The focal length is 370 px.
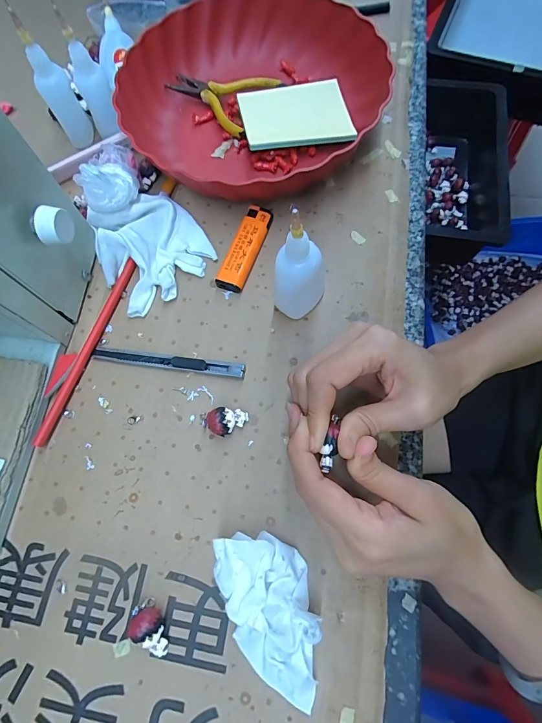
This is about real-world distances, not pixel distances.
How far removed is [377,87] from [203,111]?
6.78 inches

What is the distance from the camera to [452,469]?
39.5 centimetres

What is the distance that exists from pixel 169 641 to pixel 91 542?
0.272 feet

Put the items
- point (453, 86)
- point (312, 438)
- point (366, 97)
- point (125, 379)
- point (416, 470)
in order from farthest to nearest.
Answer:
point (453, 86)
point (366, 97)
point (125, 379)
point (416, 470)
point (312, 438)

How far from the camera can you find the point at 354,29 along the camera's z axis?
14.05 inches

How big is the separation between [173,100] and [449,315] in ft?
3.121

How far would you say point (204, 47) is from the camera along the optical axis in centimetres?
39.7

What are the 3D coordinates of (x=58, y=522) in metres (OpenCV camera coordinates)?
(-0.151, 0.114, 0.260)

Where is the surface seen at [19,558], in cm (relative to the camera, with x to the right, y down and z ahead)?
(-17.5, 13.7, 25.5)

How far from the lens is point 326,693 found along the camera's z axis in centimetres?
21.9

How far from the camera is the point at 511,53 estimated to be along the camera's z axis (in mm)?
1012

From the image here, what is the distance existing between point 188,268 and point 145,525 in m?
0.206

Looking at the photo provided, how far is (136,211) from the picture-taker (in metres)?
0.326

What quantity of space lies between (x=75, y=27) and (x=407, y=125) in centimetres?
42.0

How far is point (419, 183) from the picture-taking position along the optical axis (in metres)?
0.351

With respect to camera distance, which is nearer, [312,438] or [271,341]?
[312,438]

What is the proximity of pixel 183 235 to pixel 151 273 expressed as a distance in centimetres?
4.7

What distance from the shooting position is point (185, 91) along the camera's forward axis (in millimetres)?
386

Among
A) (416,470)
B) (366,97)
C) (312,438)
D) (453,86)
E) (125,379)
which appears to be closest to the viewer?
(312,438)

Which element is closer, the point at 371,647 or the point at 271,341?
the point at 371,647

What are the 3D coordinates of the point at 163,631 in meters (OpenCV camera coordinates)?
(-0.067, 0.168, 0.229)

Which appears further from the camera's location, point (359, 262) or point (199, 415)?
point (359, 262)

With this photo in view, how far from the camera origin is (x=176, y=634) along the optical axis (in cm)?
23.4
